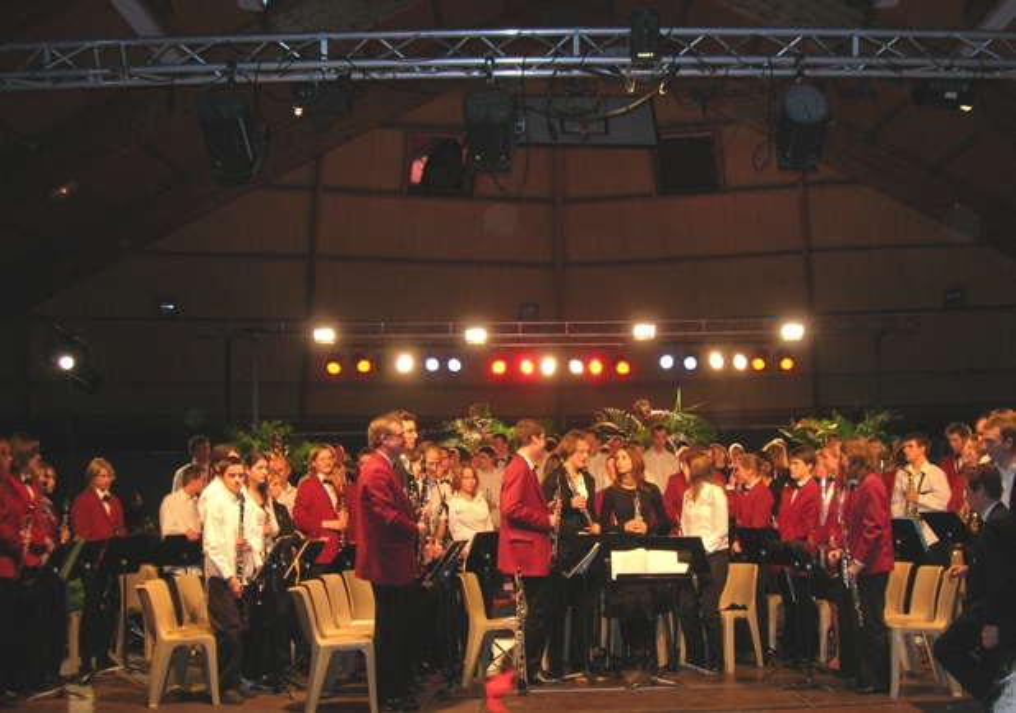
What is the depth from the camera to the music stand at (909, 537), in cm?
985.2
